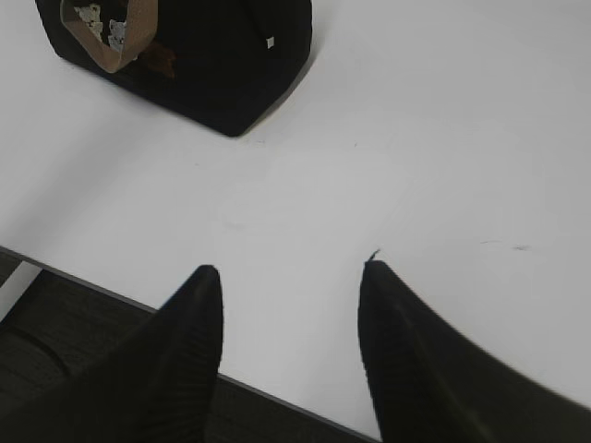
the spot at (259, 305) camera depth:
13 inches
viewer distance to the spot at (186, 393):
3 inches
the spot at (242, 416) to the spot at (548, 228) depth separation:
23 inches
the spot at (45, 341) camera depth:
44 inches
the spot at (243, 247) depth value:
15 inches
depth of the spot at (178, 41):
16 inches
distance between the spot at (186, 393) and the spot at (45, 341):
49 inches
